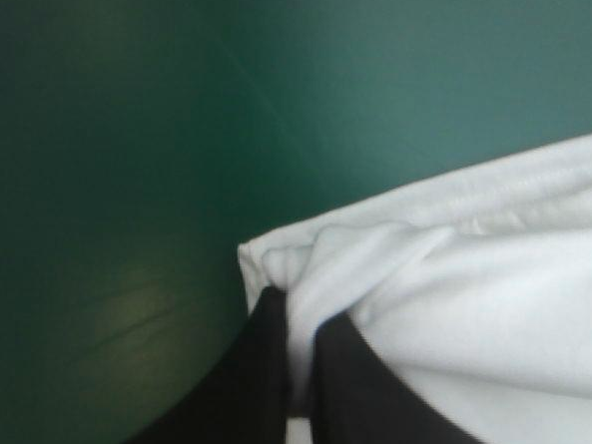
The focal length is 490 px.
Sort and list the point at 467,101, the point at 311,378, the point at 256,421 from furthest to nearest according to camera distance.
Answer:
the point at 467,101 → the point at 311,378 → the point at 256,421

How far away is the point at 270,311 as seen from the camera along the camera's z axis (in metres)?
0.102

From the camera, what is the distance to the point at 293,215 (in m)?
0.199

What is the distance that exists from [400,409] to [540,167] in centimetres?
13.3

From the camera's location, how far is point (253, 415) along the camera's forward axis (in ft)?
0.226

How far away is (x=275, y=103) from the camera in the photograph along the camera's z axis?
0.651 ft

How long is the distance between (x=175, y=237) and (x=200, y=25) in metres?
0.089

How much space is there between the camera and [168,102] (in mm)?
203

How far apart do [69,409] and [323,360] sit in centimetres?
17.0

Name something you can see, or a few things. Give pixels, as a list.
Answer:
- T-shirt [482, 277]

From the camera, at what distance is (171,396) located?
0.682 feet

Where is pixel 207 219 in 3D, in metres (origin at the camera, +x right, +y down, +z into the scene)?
(-0.036, -0.001, 0.202)

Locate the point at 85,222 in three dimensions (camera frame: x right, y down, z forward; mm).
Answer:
(-88, 0, 208)

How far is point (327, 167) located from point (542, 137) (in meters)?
0.082

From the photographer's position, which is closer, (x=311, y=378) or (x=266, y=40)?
(x=311, y=378)

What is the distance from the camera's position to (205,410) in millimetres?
70

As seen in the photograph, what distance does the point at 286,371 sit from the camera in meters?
0.095

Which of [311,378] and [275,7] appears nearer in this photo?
[311,378]
